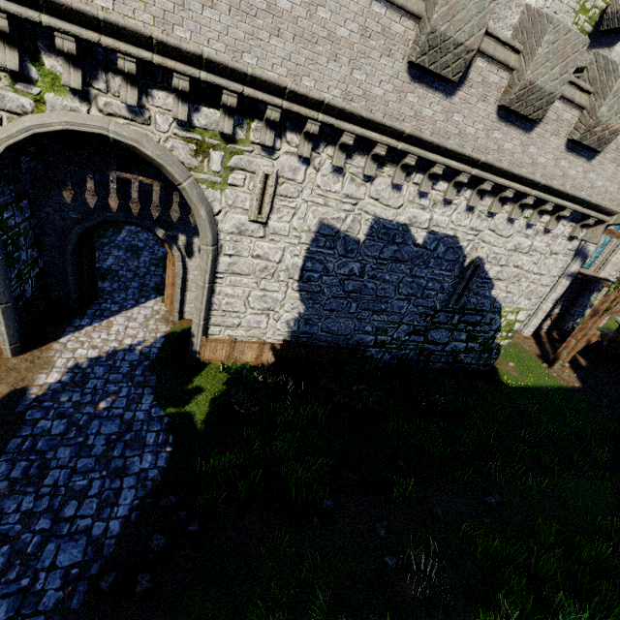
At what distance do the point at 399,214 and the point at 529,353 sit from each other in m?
15.6

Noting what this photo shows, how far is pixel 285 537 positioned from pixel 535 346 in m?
20.8

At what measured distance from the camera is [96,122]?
21.8 ft

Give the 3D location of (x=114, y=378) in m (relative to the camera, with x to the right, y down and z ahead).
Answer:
(-5.83, 2.04, 9.26)

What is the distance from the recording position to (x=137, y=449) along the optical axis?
766 centimetres

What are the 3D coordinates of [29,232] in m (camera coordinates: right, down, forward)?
(-8.36, -2.30, 9.24)

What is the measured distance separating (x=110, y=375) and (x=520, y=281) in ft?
51.4

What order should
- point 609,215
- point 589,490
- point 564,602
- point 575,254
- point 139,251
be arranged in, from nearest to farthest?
point 564,602, point 589,490, point 609,215, point 139,251, point 575,254

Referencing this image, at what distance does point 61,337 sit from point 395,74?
1229 centimetres

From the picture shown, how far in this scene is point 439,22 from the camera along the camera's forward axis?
21.7 feet

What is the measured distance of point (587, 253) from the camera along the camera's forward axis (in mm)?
18469

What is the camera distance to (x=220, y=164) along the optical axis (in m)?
7.84

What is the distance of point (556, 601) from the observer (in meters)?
6.05

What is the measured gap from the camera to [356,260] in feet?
34.2

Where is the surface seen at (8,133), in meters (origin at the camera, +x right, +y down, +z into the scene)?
(-6.18, -3.62, 6.35)

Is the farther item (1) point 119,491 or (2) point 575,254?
(2) point 575,254

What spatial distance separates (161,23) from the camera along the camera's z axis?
19.3ft

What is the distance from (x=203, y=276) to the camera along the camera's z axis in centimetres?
905

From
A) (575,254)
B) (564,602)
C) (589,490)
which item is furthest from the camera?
(575,254)

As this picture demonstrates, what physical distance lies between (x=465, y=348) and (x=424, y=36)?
12.0m

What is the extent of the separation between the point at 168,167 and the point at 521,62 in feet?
30.1

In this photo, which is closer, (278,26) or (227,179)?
(278,26)

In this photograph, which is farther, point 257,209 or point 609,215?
point 609,215
